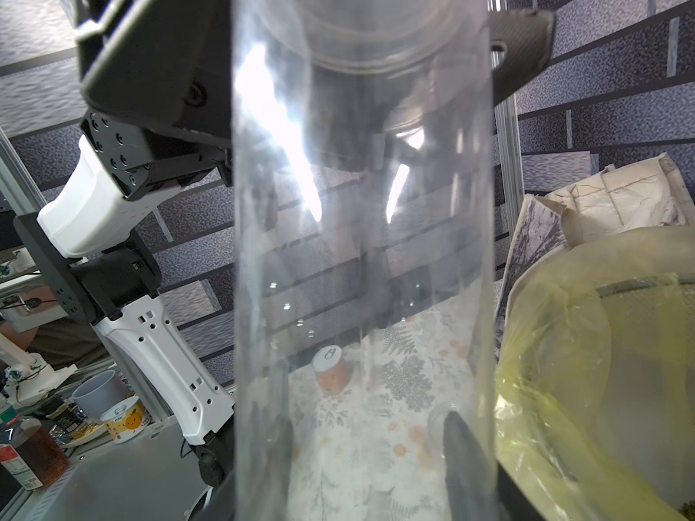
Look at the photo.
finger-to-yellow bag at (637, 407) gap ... 29.5 cm
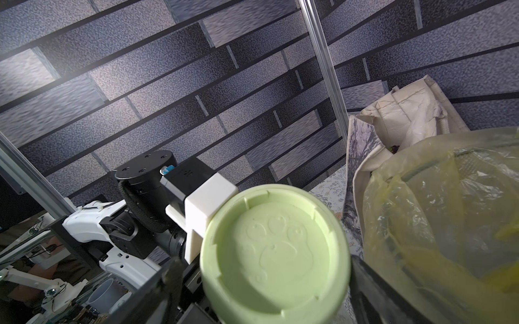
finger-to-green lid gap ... 1.0 cm
